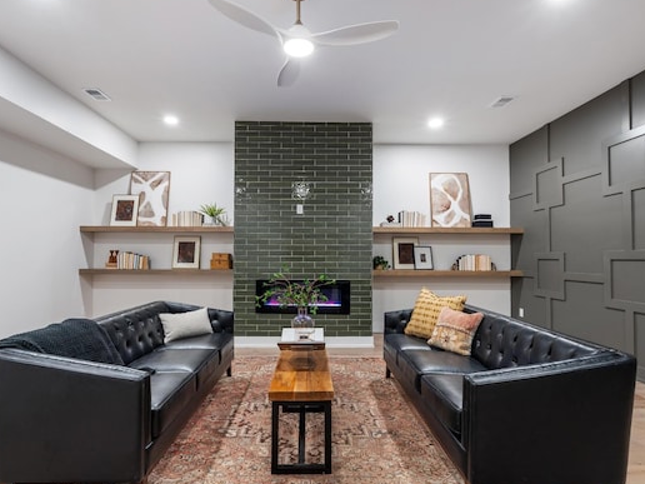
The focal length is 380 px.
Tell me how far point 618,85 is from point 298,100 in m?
3.40

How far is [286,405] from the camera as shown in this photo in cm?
225

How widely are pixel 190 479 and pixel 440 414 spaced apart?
1421 mm

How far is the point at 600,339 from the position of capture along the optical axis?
14.1ft

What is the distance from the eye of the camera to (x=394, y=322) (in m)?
3.84

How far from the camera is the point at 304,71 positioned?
376 centimetres

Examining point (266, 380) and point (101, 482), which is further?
point (266, 380)

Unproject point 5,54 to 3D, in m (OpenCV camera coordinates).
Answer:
(-2.79, -1.65, 3.28)

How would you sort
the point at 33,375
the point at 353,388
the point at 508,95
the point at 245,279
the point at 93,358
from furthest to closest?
the point at 245,279 > the point at 508,95 > the point at 353,388 > the point at 93,358 > the point at 33,375

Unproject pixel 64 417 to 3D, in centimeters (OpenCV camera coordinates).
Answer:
(-119, 80, 169)

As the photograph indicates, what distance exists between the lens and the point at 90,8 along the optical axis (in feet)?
8.96

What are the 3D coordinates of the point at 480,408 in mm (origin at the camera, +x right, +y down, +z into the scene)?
(717, 757, 1732)

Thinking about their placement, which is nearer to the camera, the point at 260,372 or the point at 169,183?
the point at 260,372

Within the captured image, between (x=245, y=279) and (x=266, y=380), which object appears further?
(x=245, y=279)

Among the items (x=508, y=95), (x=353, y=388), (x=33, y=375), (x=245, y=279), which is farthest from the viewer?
(x=245, y=279)

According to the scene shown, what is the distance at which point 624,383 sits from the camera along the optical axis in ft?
5.74

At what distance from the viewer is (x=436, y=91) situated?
13.9 ft

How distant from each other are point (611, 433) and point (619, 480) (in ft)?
0.77

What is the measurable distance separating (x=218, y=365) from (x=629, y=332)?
4.02 m

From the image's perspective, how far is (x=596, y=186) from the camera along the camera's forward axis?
4.39m

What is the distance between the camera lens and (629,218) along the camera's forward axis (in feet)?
12.8

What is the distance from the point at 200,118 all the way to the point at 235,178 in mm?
891

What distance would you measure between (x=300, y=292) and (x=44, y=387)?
1921 mm
